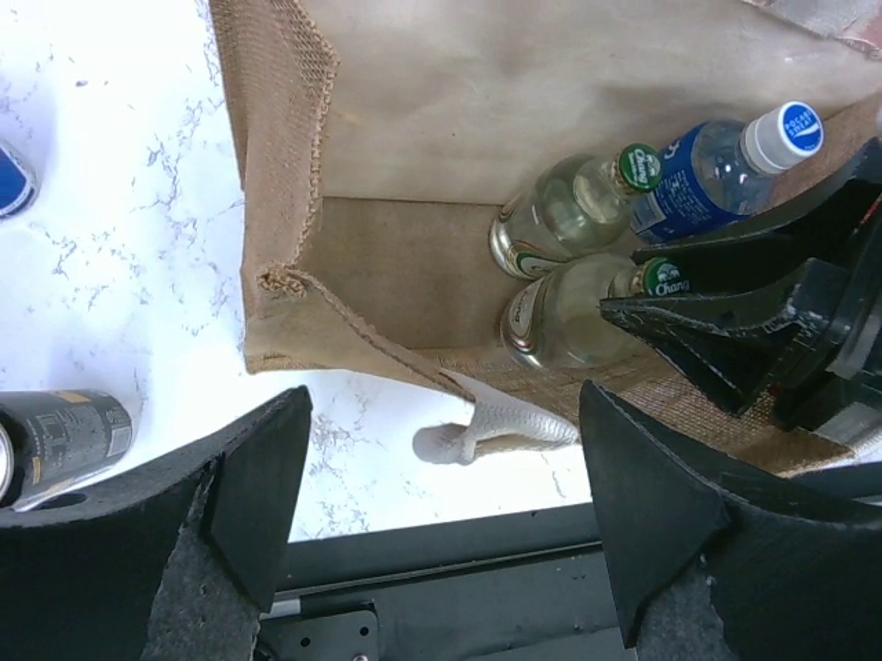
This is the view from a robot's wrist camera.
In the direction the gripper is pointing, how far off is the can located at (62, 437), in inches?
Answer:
Roughly 1.8 in ahead of the tips.
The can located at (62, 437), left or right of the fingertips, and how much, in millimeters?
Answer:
185 mm left to line up with the can located at (62, 437).
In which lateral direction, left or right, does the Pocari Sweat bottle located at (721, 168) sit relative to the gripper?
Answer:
Should be right.
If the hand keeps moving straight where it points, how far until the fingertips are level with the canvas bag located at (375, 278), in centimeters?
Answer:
21.1 cm more.
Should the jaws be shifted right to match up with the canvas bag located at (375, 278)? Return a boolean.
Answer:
false
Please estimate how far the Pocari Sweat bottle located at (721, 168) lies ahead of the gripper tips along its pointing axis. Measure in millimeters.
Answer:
177 mm more.
